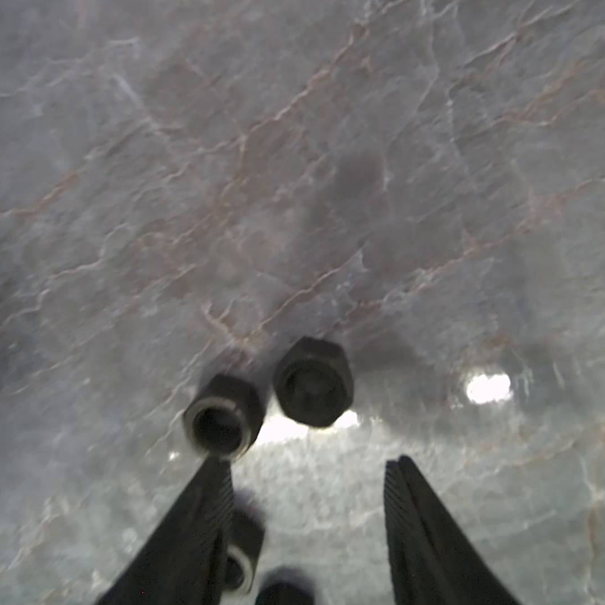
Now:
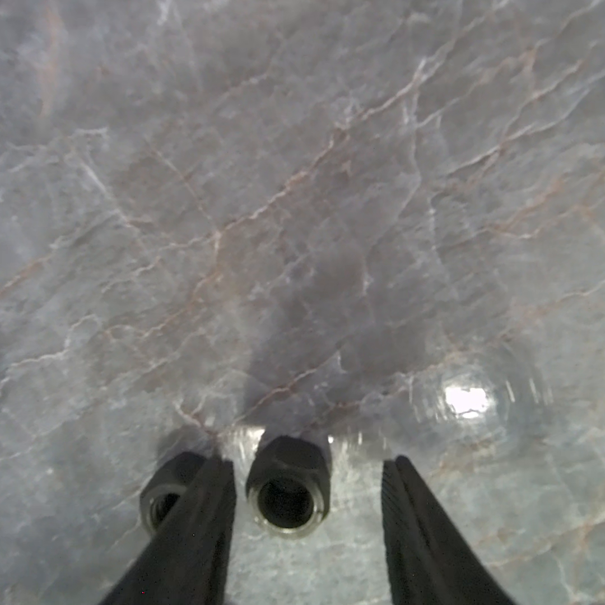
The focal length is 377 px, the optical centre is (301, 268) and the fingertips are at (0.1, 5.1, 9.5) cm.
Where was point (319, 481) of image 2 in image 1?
[343, 381]
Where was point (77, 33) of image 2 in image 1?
out of view
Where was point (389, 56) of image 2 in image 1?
out of view
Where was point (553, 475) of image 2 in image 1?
[574, 369]
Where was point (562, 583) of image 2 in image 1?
[585, 481]
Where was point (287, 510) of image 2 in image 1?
[312, 407]
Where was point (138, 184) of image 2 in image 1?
[167, 91]
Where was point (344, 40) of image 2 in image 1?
out of view
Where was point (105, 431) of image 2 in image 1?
[137, 339]
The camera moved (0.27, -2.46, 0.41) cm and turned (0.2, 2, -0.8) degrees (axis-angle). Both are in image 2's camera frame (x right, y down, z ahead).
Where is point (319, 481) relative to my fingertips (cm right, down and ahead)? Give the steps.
In image 1: (343, 381)
Lens distortion: small
Corrected for the turn = (343, 381) rotated by (-0.2, -2, 0.8) degrees = (328, 383)
Shift in y = 383 − 481 = -98 px
Pixels from centre = 383 − 268 = 115 px
Depth = (focal length × move down − pixels from centre × move ahead) / shift = (377 × (-2.46) − 115 × 0.41) / (-98) = (-927.42 − 47.15) / (-98) = -974.57 / (-98) = 9.9 cm
Right of the camera ≈ 0.5 cm
Down from the camera ≈ 5.2 cm
Offset = (right, down, depth) − fingertips = (0.5, 5.2, 9.9) − (0.1, 5.1, 9.5) = (0.4, 0.1, 0.4) cm
Would the fingertips close on that exact spot? yes
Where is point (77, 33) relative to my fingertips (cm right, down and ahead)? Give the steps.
In image 1: out of view, so can't triangulate
Estimated depth ≈ 9.0 cm
Right of the camera ≈ -5.4 cm
Down from the camera ≈ -5.3 cm
Offset = (right, down, depth) − fingertips = (-5.4, -5.3, 9.0) − (0.1, 5.1, 9.5) = (-5.5, -10.4, -0.5) cm
Would the fingertips close on that exact spot? no
